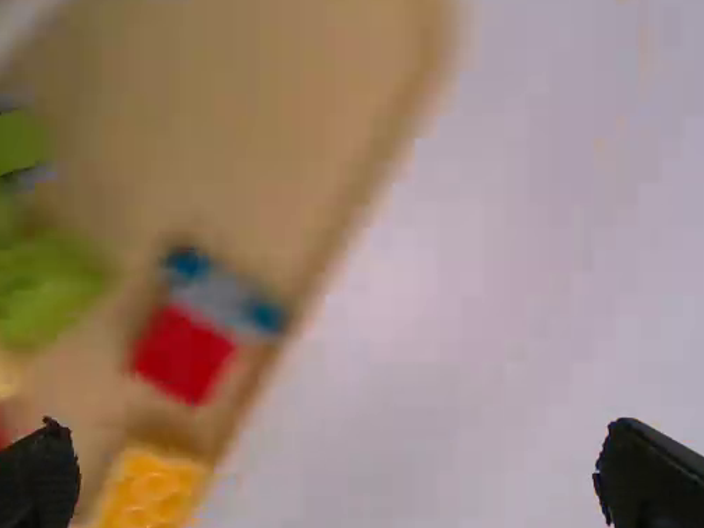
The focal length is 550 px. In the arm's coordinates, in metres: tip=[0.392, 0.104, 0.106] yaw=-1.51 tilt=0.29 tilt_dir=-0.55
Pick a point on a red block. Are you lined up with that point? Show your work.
Red block: at (182, 352)
Spot straight below the gripper: (285, 270)
Error right in the image ~ -0.041 m
Error up in the image ~ -0.029 m
Image right, in the arm's axes = (cos(yaw), sin(yaw)) = (cos(-1.51), sin(-1.51)) = (0.061, -0.998)
Image up, in the arm's axes = (-sin(yaw), cos(yaw)) = (0.998, 0.061)
Move = error right * image right + error up * image up = -0.041 * (0.061, -0.998) + (-0.029) * (0.998, 0.061) = (-0.031, 0.039) m
New position = tip + move = (0.392, 0.104) + (-0.031, 0.039) = (0.361, 0.143) m
Distance to move = sqrt((-0.031)**2 + 0.039**2) = 0.050 m
Lined up (within 0.02 m)? 0.050 >= 0.02, so no
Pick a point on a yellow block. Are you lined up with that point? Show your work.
Yellow block: at (148, 500)
Spot straight below the gripper: (285, 270)
Error right in the image ~ -0.061 m
Error up in the image ~ -0.099 m
Image right, in the arm's axes = (cos(yaw), sin(yaw)) = (cos(-1.51), sin(-1.51)) = (0.061, -0.998)
Image up, in the arm's axes = (-sin(yaw), cos(yaw)) = (0.998, 0.061)
Move = error right * image right + error up * image up = -0.061 * (0.061, -0.998) + (-0.099) * (0.998, 0.061) = (-0.103, 0.055) m
New position = tip + move = (0.392, 0.104) + (-0.103, 0.055) = (0.289, 0.159) m
Distance to move = sqrt((-0.103)**2 + 0.055**2) = 0.117 m
Lined up (within 0.02 m)? 0.117 >= 0.02, so no
